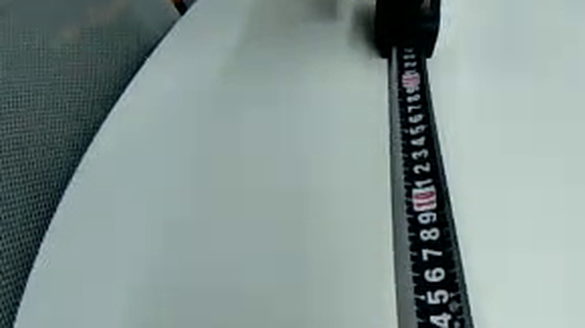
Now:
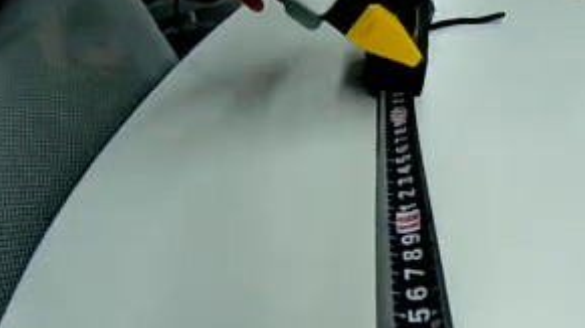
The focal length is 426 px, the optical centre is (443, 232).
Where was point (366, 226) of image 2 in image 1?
[381, 201]
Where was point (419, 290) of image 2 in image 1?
[437, 271]
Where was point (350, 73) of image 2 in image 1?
[359, 31]
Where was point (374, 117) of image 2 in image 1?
[386, 81]
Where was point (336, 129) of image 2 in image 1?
[346, 92]
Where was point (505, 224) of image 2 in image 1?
[518, 200]
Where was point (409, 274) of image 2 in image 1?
[427, 255]
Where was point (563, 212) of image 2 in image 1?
[575, 189]
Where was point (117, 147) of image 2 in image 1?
[120, 114]
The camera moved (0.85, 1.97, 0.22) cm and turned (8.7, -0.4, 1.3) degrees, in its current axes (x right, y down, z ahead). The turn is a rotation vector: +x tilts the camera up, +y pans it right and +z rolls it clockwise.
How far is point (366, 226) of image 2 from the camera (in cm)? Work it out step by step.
Match in image 1: (381, 201)
Lens distortion: small
With the camera's turn undone = (381, 201) rotated by (-8.7, 0.4, -1.3) degrees = (384, 267)
Parallax in y = 267 - 226 = 41 px
Pixels from centre = 267 - 232 = 35 px
Depth = (focal length * move down - pixels from centre * move ahead) / parallax = (426 * 1.97 - 35 * 0.22) / 41 = (839.22 - 7.7) / 41 = 831.52 / 41 = 20.3 cm
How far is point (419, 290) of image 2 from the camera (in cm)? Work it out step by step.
Match in image 1: (437, 271)
Lens distortion: small
With the camera's turn undone = (437, 271) rotated by (-8.7, 0.4, -1.3) degrees = (442, 338)
Parallax in y = 338 - 290 = 48 px
Pixels from centre = 338 - 232 = 106 px
Depth = (focal length * move down - pixels from centre * move ahead) / parallax = (426 * 1.97 - 106 * 0.22) / 48 = (839.22 - 23.32) / 48 = 815.9 / 48 = 17.0 cm
